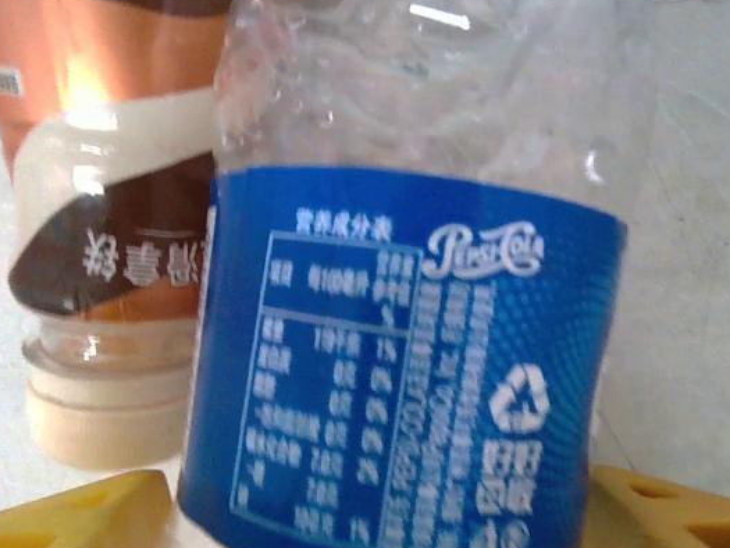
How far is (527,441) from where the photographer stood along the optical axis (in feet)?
0.204

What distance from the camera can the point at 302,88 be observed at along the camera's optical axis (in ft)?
0.240

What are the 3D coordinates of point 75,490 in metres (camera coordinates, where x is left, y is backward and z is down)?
(0.044, -0.080, 0.033)

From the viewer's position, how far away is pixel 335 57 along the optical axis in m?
0.074

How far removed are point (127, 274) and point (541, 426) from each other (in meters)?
0.064

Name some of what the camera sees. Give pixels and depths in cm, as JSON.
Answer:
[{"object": "blue label", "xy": [395, 374], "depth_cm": 5.9}, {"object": "orange-labelled bottle", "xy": [102, 221], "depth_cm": 8.1}]

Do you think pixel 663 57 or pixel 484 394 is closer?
pixel 484 394

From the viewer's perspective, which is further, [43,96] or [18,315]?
[18,315]

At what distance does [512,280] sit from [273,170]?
30 mm

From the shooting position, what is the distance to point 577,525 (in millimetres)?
70

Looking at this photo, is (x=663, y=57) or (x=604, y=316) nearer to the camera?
(x=604, y=316)

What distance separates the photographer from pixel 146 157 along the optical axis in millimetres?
80

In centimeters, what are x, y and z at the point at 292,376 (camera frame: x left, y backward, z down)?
(0.8, -6.0, 1.1)

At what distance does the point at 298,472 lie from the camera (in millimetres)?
59

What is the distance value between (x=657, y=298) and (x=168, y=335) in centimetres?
8.7

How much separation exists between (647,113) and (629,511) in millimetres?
69

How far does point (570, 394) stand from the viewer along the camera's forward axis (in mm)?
65

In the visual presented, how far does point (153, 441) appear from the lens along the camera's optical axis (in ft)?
0.311
